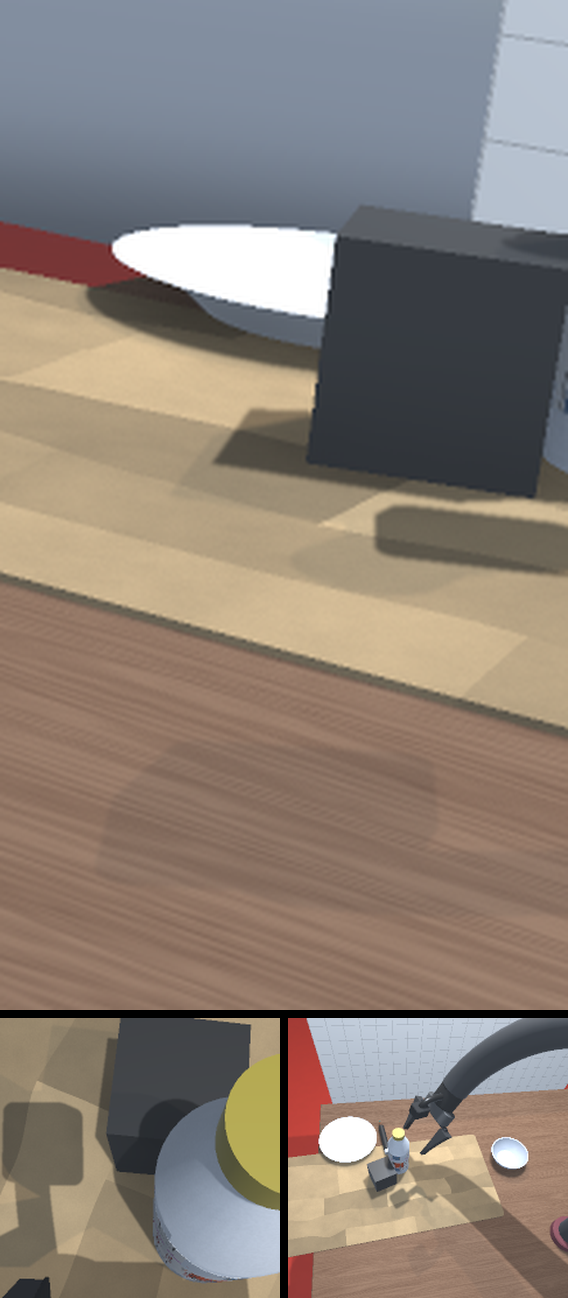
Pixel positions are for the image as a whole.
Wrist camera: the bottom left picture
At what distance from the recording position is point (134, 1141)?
0.623 ft

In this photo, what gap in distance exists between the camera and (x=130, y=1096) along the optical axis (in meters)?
0.189

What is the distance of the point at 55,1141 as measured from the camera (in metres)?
0.246

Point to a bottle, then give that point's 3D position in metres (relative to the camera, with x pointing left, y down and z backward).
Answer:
(271, 1158), at (-0.025, 0.000, -0.080)

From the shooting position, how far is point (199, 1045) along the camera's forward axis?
0.195m

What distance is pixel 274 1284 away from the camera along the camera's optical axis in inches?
8.65

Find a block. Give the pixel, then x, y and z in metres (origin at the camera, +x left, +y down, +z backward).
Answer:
(167, 1080), at (-0.012, -0.034, -0.191)

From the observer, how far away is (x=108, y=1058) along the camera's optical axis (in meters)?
0.261
